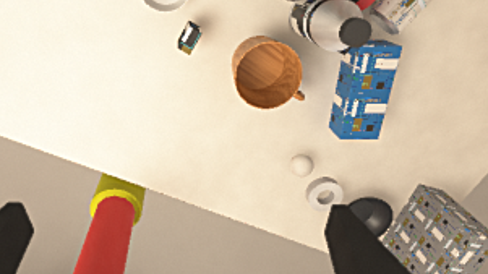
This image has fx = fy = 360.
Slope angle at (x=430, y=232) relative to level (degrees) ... 90
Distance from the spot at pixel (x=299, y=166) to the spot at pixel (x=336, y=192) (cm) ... 10.5
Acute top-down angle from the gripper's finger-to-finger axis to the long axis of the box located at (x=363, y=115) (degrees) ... 88
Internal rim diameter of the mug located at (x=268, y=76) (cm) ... 9.0
